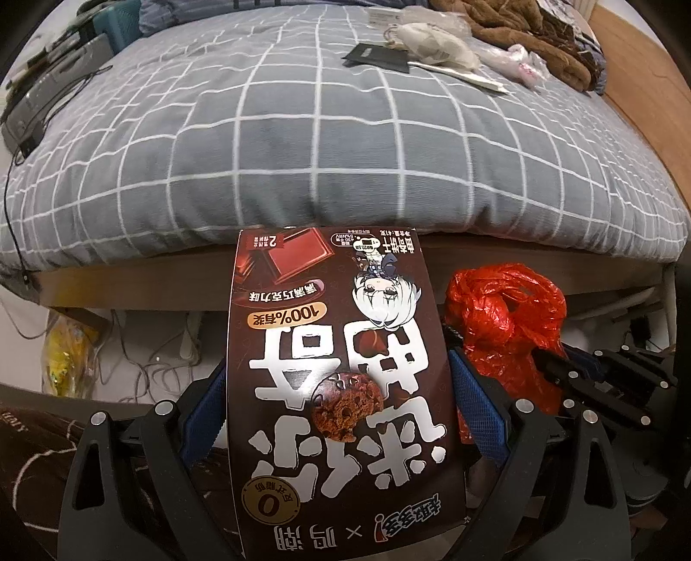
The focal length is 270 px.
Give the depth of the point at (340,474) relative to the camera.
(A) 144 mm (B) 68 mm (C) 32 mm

(B) 68 mm

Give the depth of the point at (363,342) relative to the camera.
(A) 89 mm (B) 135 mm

(A) 89 mm

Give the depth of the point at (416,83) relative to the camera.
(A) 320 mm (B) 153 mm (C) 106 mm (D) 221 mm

(B) 153 mm

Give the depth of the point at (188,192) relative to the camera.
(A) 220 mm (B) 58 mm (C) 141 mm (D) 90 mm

(C) 141 mm

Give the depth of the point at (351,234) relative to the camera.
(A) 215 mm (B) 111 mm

(B) 111 mm

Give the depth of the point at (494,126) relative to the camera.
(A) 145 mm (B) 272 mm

(A) 145 mm

